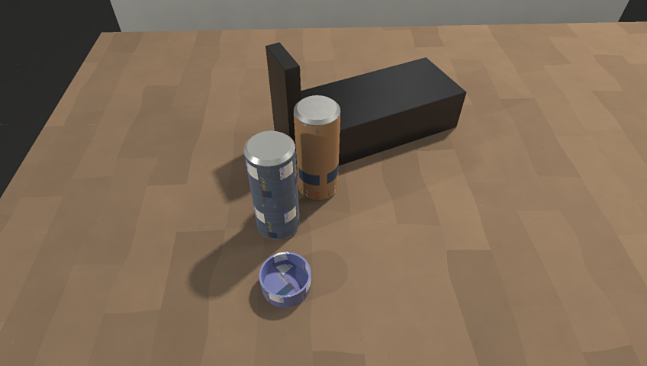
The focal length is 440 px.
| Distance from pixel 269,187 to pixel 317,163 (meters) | 0.085 m |
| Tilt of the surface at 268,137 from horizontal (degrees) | 0 degrees |
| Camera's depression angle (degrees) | 47 degrees |
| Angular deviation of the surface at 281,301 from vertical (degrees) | 2 degrees |
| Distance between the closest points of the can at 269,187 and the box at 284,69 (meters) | 0.086 m |
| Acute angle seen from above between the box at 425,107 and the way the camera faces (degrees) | 65 degrees |
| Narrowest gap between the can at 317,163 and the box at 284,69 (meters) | 0.034 m |
